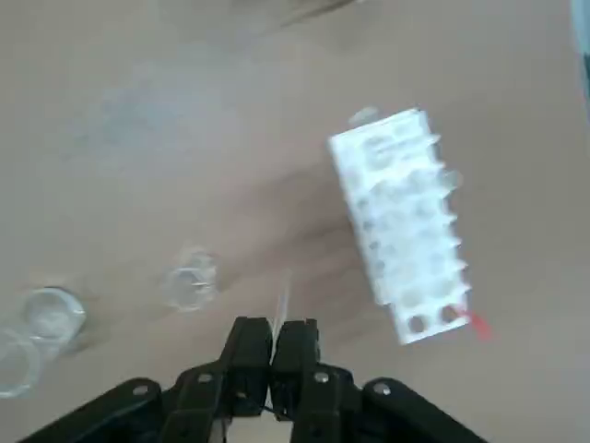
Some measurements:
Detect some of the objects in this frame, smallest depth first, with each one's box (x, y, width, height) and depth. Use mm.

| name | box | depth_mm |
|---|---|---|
| clear plastic cup | [21, 287, 65, 72] | 435 |
| clear plastic cup | [163, 248, 55, 63] | 440 |

